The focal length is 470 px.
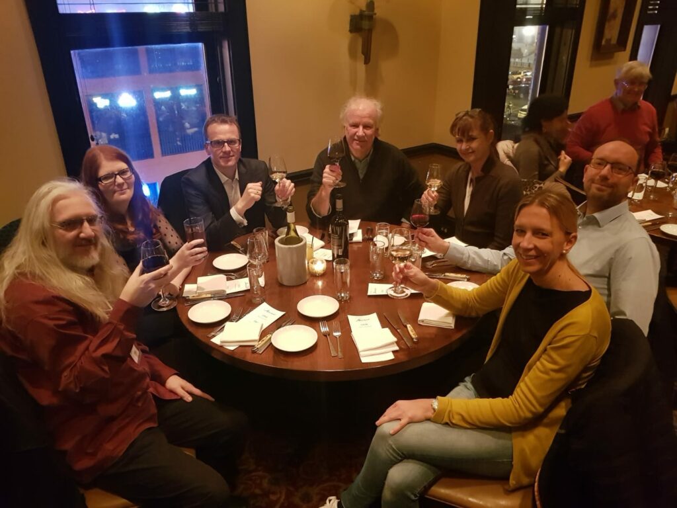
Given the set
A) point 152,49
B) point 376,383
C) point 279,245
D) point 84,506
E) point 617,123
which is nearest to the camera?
point 84,506

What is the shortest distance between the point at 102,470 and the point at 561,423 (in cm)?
137

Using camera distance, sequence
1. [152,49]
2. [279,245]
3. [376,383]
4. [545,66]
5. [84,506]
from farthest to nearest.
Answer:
[545,66]
[152,49]
[376,383]
[279,245]
[84,506]

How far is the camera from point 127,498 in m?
1.46

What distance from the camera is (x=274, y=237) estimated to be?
246 cm

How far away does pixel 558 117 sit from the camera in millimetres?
3260

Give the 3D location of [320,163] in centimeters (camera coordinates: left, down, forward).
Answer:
(11, -56, 288)

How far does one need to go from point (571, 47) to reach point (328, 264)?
168 inches

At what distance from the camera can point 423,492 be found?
1438 millimetres

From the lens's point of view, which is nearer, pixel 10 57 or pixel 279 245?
pixel 279 245

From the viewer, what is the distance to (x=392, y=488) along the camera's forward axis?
146cm

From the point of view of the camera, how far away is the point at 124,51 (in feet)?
9.80

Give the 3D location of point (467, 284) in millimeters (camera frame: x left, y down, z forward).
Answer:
(-536, 127, 1930)

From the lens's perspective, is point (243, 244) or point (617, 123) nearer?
point (243, 244)

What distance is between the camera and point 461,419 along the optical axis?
1.45 m

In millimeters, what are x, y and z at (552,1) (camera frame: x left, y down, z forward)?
(-2091, -2465, 4551)

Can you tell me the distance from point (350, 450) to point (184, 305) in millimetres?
1021

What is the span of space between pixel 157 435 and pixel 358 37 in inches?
128

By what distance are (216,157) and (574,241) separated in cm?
189

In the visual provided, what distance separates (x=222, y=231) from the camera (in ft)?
7.72

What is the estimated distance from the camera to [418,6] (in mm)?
3967

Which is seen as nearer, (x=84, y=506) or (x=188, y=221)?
(x=84, y=506)

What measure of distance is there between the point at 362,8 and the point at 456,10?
1.00 metres
